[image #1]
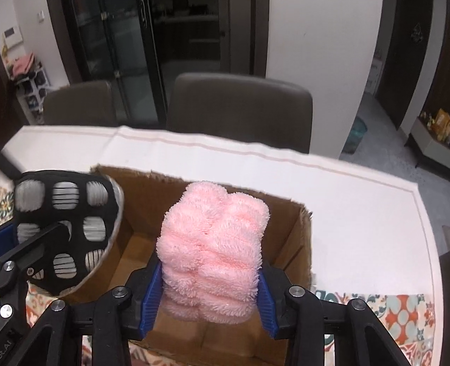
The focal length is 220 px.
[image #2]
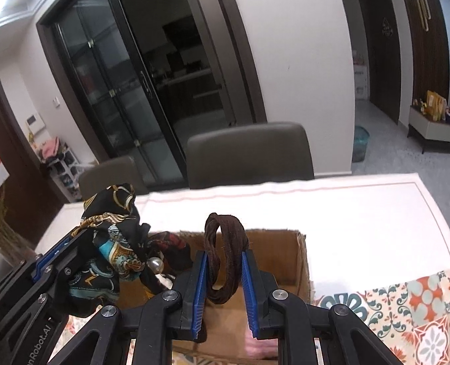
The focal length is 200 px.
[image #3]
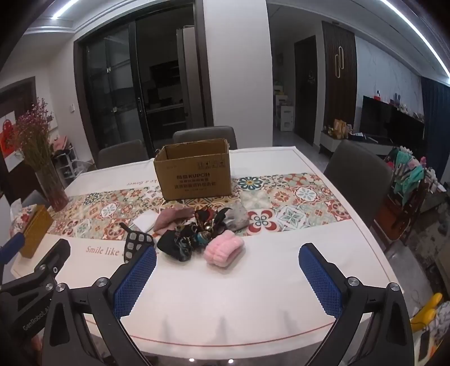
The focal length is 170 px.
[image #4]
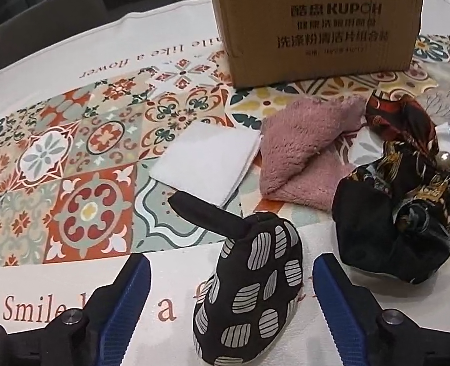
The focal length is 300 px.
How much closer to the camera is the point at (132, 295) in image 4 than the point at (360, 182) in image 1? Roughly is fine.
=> 318 millimetres
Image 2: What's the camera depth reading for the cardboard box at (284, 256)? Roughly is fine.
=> about 249 millimetres
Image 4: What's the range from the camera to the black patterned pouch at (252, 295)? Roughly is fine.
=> about 136 millimetres
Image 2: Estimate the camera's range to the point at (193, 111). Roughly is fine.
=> about 3311 millimetres
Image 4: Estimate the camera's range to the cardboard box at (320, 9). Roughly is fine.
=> about 249 millimetres
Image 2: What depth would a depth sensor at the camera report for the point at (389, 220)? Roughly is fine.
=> about 327 millimetres
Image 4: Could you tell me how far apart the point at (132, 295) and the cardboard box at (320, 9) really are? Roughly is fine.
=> about 287 millimetres
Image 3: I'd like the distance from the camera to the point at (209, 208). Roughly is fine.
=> about 482 millimetres
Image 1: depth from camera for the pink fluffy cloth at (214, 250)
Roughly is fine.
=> about 95 millimetres
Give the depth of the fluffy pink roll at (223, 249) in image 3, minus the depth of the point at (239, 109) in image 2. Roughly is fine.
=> -1081 millimetres
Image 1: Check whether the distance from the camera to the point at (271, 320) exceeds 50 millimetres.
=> yep
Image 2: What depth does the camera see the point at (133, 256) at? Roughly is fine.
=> about 115 millimetres
